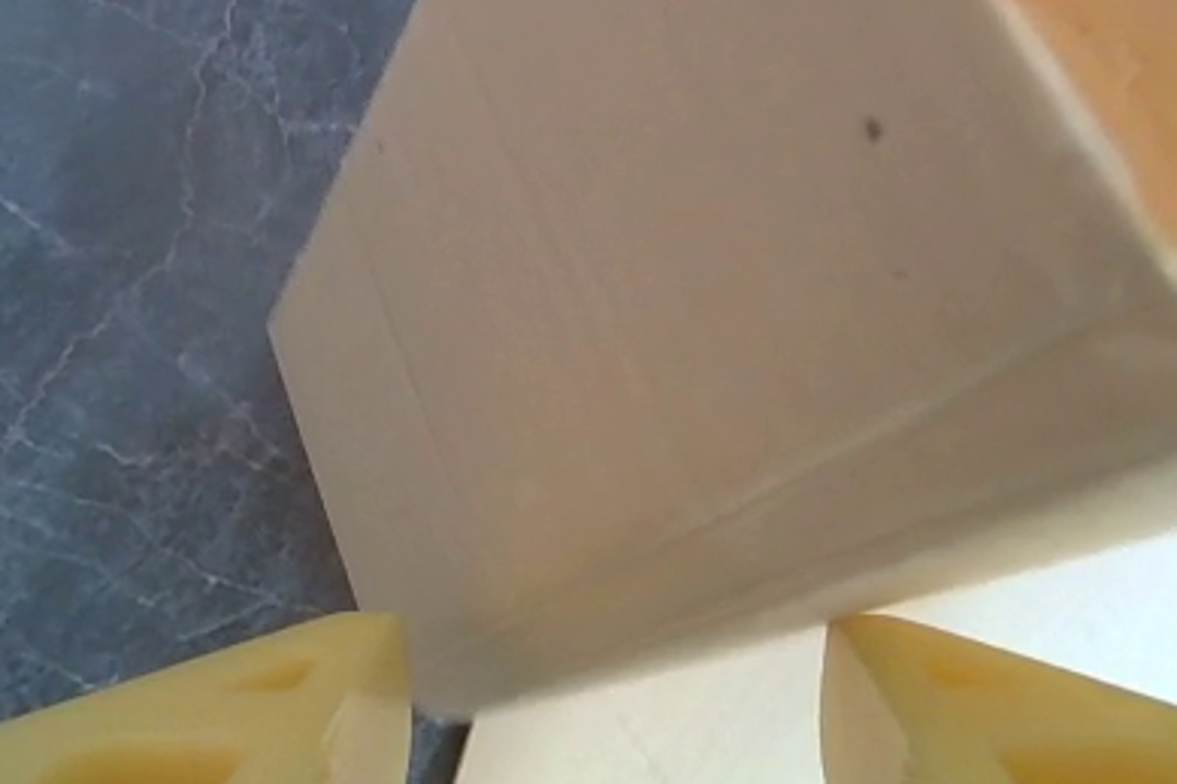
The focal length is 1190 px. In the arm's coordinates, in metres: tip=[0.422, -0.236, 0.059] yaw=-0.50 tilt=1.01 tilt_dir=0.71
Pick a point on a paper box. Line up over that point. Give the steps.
Paper box: pixel (767, 198)
Going straight down, the gripper lands at: (614, 667)
Gap right in the picture ≈ -0.012 m (measured in the arm's xy plane; from this camera angle, the point appears right of the landing spot)
Gap up in the picture ≈ 0.021 m
Picture right, in the arm's axes = (cos(yaw), sin(yaw)) = (cos(-0.50), sin(-0.50)) = (0.878, -0.479)
Picture up, in the arm's axes = (-sin(yaw), cos(yaw)) = (0.479, 0.878)
Move = gap right × picture right + gap up × picture up = -0.012 × (0.878, -0.479) + 0.021 × (0.479, 0.878) = (0.000, 0.024) m
Goal = tip + move = (0.422, -0.236) + (0.000, 0.024) = (0.422, -0.212) m
Distance to move = √(0.000² + 0.024²) = 0.024 m
Lined up already (within 0.02 m)? 0.024 ≥ 0.02, so no
